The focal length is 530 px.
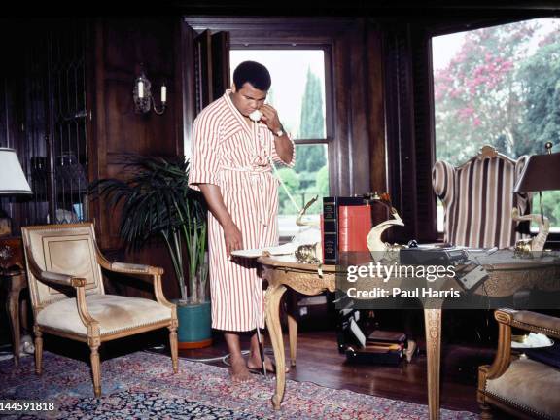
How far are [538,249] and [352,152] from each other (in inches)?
85.0

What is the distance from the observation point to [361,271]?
6.86 feet

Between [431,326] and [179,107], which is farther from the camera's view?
[179,107]

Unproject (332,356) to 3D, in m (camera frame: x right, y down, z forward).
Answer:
(0.33, 0.91, 3.33)

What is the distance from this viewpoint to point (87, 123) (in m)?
3.74

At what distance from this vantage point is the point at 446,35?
408 centimetres

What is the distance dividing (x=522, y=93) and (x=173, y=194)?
10.3 feet

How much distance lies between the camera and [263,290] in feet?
9.85

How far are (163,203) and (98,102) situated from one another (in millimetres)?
866

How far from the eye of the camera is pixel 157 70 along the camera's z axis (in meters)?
4.11

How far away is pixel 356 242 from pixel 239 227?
2.87ft

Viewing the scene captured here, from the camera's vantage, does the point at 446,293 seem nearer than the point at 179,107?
Yes

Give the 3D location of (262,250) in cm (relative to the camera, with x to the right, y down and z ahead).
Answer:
(-8, 20, 260)

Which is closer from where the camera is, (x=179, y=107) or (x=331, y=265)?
(x=331, y=265)

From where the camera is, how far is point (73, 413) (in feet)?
8.09

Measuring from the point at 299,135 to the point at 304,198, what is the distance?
2.05 meters

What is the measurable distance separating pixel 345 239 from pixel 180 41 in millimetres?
2687

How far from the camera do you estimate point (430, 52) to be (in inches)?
160

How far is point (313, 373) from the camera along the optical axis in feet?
9.85

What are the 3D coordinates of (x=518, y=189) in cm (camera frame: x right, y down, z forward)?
(127, -11, 283)

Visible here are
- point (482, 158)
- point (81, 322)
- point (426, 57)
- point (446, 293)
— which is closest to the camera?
point (446, 293)

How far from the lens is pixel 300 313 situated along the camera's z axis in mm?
4089

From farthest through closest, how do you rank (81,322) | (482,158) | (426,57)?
(426,57), (482,158), (81,322)
